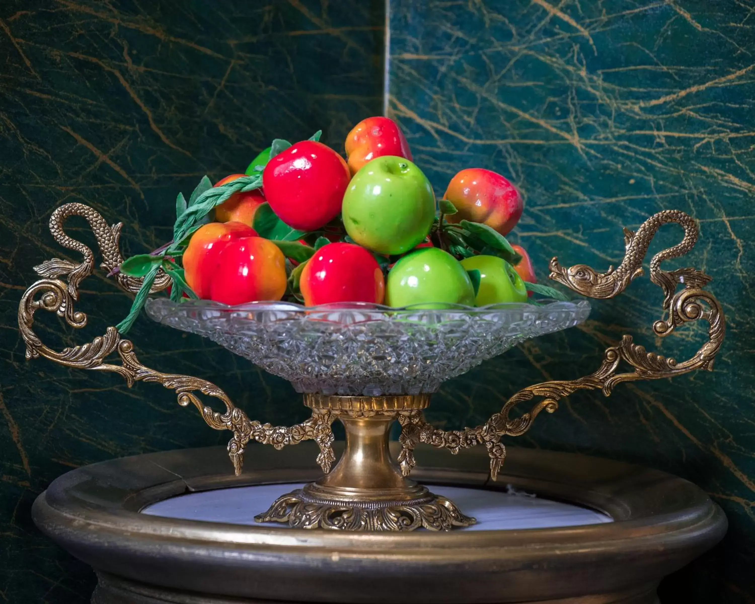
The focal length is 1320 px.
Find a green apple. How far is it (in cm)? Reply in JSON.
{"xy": [389, 205], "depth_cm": 98.0}
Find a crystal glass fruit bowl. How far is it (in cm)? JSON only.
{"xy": [372, 367], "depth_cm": 98.9}
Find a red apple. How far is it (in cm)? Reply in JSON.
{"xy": [306, 184], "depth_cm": 100.4}
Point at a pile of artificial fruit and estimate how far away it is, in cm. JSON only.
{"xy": [343, 232], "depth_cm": 105.7}
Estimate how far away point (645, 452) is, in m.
1.31
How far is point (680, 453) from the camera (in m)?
1.29
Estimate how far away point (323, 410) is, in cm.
107.2
